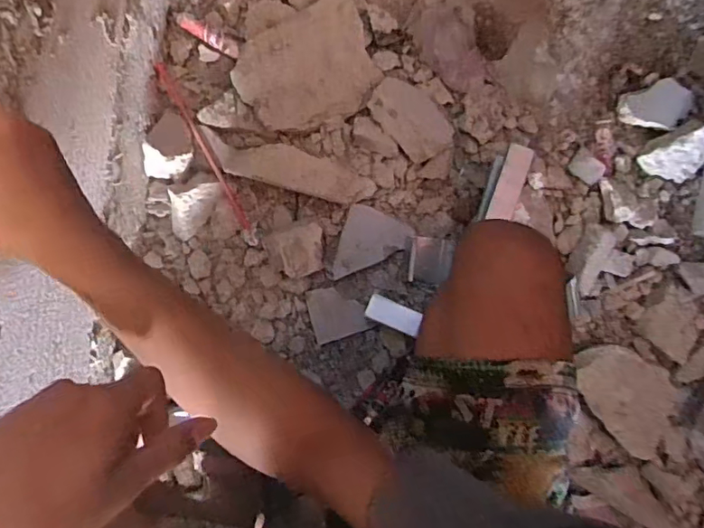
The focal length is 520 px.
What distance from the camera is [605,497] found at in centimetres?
71.1

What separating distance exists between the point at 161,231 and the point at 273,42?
31.2 cm

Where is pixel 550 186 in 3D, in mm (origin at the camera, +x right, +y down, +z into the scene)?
(298, -115, 771)

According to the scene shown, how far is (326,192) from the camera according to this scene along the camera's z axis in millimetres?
719

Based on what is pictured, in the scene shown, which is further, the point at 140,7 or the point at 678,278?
the point at 678,278

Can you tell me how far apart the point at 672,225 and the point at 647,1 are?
348 mm

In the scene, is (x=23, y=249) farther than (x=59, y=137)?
No

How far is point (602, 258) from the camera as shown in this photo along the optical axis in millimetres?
759

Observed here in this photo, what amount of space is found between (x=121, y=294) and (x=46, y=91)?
0.925ft

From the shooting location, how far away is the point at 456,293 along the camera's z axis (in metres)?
0.470

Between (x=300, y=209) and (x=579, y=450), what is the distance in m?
0.536

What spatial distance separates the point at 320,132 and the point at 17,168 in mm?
508

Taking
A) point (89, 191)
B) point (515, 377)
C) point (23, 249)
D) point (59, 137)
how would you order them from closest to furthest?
1. point (23, 249)
2. point (515, 377)
3. point (59, 137)
4. point (89, 191)

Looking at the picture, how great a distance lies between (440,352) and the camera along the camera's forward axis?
1.536ft

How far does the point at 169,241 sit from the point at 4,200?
485 mm

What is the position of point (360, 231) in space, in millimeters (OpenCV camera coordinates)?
(12, -48, 754)

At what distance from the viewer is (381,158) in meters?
0.760

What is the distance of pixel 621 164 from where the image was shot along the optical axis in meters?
0.774

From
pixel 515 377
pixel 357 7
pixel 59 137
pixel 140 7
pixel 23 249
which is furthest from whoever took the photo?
pixel 357 7

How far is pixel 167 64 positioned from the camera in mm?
763

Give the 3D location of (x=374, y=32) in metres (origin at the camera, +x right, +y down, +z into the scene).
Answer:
(0.033, -0.333, 0.747)

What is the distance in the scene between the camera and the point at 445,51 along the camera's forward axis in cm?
74.0

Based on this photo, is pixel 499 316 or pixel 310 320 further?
pixel 310 320
